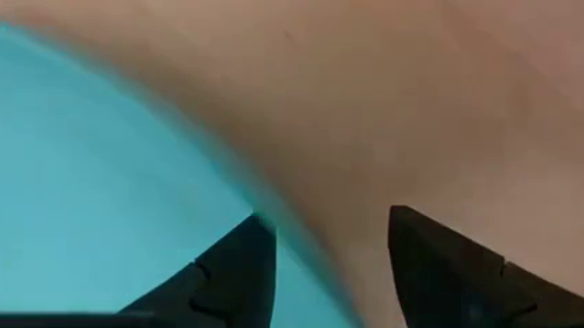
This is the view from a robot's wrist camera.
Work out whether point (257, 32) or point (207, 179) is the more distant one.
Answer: point (207, 179)
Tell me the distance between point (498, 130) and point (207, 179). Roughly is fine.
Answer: 8 centimetres
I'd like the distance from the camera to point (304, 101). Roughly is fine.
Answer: 12 centimetres
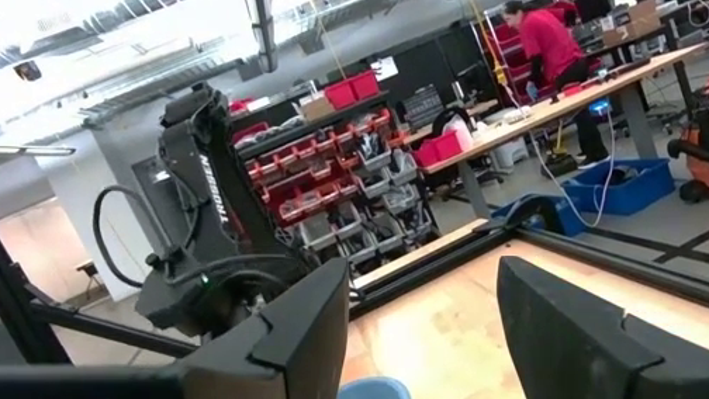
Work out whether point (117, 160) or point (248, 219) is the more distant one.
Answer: point (117, 160)
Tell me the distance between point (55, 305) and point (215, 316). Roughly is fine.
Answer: 36 centimetres
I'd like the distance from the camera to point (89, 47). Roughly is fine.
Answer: 395 centimetres
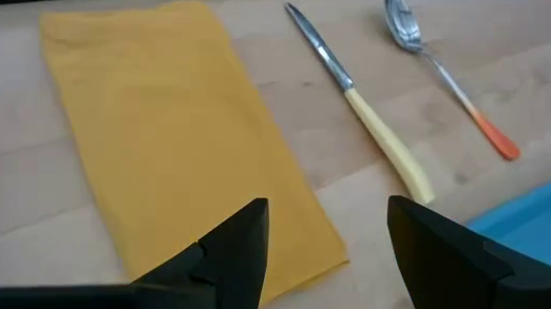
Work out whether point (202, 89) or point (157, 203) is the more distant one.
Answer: point (202, 89)
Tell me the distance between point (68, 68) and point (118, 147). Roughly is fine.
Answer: 7 centimetres
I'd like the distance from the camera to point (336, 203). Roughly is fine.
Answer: 25 centimetres
